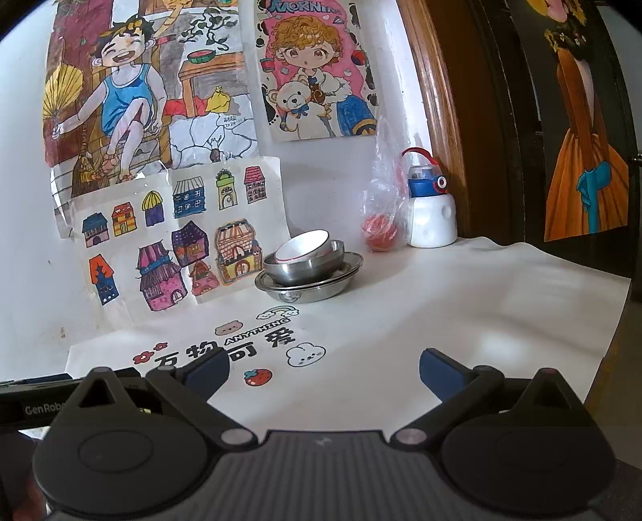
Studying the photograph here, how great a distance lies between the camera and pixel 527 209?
65.7cm

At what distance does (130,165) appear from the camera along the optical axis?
372 millimetres

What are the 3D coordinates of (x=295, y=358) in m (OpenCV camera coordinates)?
(-0.030, 0.081, 0.292)

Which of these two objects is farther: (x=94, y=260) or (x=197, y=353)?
(x=94, y=260)

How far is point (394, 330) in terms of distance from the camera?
12.18 inches

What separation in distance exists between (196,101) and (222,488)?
526 mm

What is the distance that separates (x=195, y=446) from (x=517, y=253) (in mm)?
520

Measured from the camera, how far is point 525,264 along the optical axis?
38.8 centimetres

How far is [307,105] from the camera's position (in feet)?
1.630

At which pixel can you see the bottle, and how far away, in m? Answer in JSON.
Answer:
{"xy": [431, 212], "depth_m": 0.513}

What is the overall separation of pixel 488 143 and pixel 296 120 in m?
0.441

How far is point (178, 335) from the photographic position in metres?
0.377

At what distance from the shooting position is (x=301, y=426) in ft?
0.674

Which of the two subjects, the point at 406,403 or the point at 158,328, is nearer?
the point at 406,403

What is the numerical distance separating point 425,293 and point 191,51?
1.797 ft

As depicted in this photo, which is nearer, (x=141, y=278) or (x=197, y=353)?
(x=197, y=353)

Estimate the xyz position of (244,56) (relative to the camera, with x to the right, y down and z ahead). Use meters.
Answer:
(-0.145, -0.400, 0.412)

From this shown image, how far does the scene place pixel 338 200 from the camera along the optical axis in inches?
22.70
